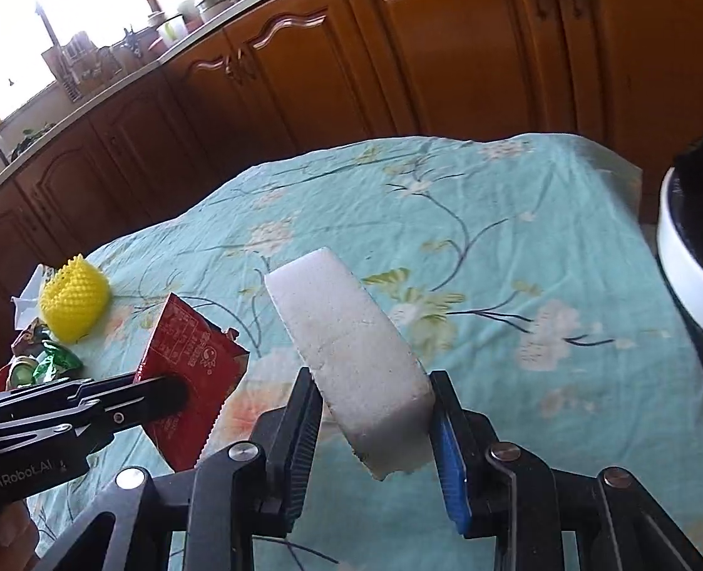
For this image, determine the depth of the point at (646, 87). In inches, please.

The point at (646, 87) sits about 19.7 inches away.

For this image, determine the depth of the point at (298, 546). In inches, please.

The point at (298, 546) sits about 5.7 inches away.

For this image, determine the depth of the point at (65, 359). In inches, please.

The point at (65, 359) sits about 12.2 inches away.

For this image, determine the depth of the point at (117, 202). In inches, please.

The point at (117, 202) sits about 47.6 inches away.

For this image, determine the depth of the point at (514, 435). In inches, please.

The point at (514, 435) sits about 5.9 inches away.

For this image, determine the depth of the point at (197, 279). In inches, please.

The point at (197, 279) sits about 14.2 inches away.

